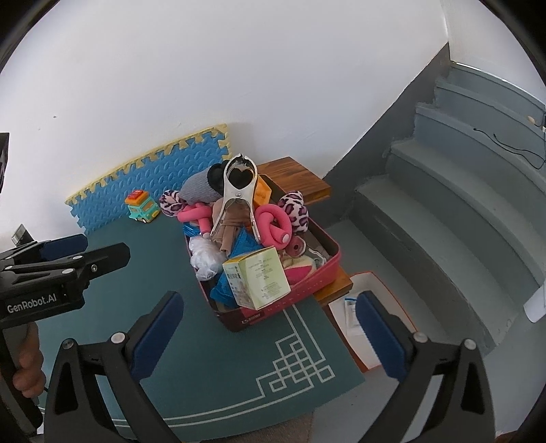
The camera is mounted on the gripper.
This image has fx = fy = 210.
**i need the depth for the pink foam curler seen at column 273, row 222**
10.4 inches

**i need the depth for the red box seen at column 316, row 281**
10.0 inches

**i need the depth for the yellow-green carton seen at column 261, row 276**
7.7 inches

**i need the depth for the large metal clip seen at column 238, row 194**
9.4 inches

